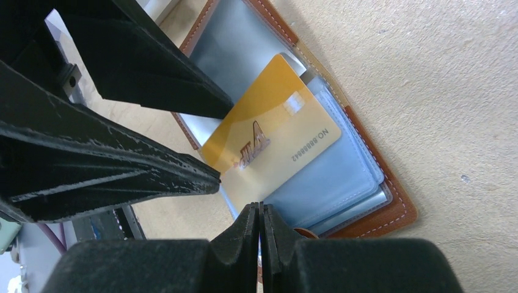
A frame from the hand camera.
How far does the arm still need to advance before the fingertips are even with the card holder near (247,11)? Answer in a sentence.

Moving straight along its axis, the tool tip reaches the level of the card holder near (247,11) after 7.9 centimeters.

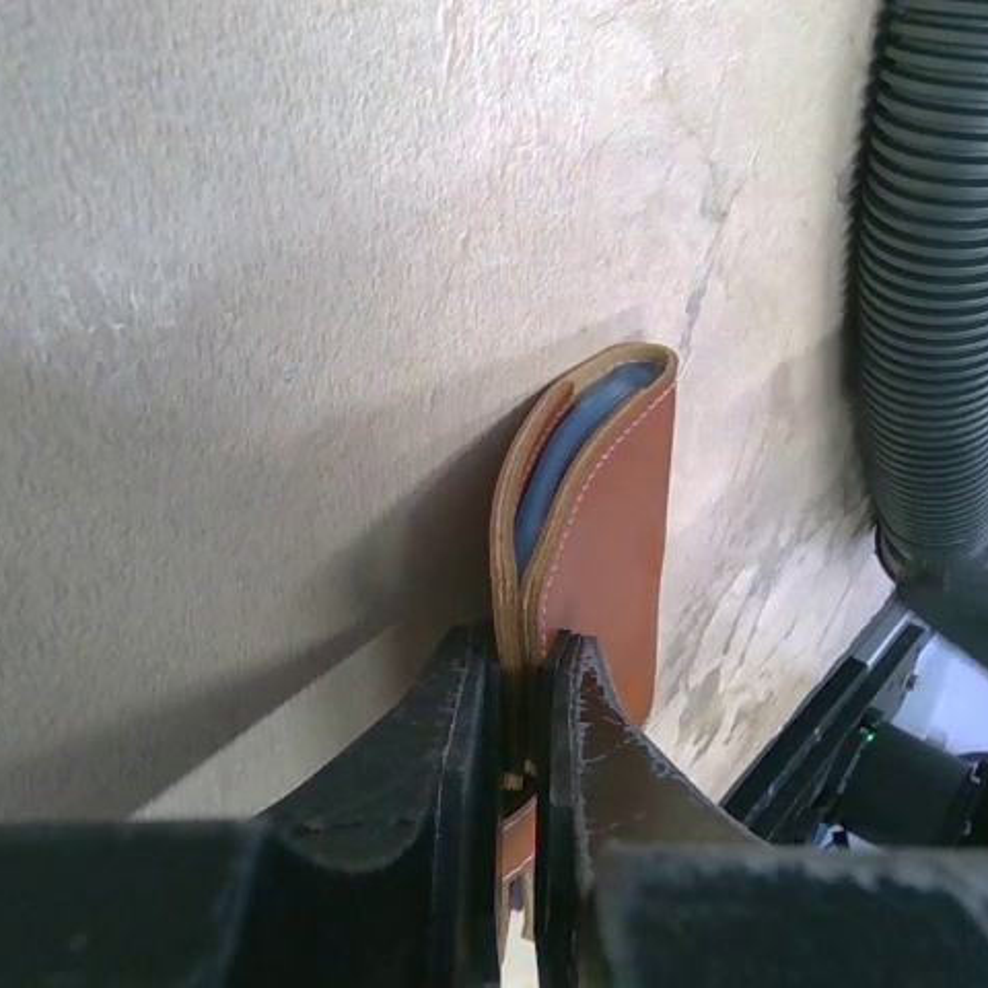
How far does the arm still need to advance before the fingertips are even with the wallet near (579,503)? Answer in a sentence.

Moving straight along its axis, the tool tip reaches the level of the wallet near (579,503) after 1.8 centimeters.

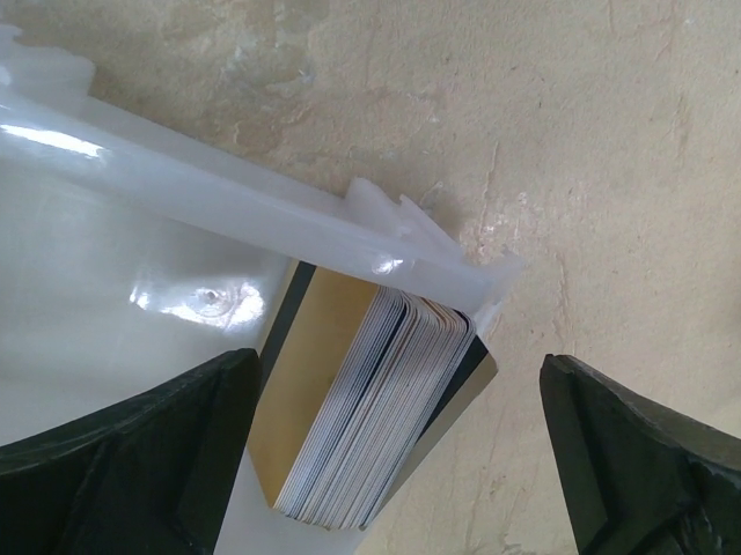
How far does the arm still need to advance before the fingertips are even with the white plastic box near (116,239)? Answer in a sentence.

Moving straight along its axis, the tool tip reaches the level of the white plastic box near (116,239) after 3.9 centimeters.

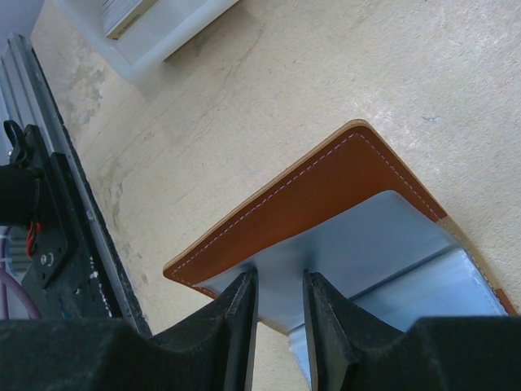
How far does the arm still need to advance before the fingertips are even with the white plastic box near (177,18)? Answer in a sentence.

Moving straight along its axis, the tool tip reaches the level of the white plastic box near (177,18) after 18.1 centimeters.

